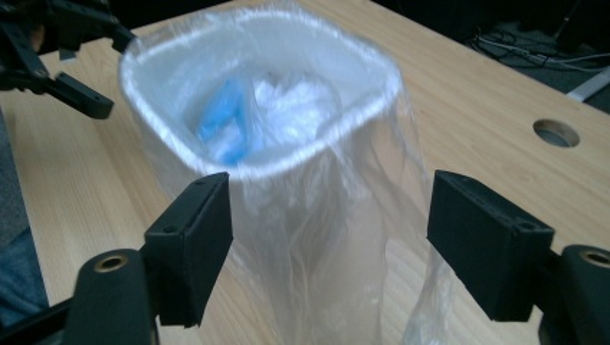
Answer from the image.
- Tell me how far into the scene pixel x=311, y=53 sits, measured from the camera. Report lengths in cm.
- 20.8 centimeters
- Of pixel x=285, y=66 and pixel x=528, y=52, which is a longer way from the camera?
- pixel x=528, y=52
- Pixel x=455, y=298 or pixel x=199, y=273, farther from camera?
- pixel x=455, y=298
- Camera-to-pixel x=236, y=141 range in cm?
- 18.9 centimeters
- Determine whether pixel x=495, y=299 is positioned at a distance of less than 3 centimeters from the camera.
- no
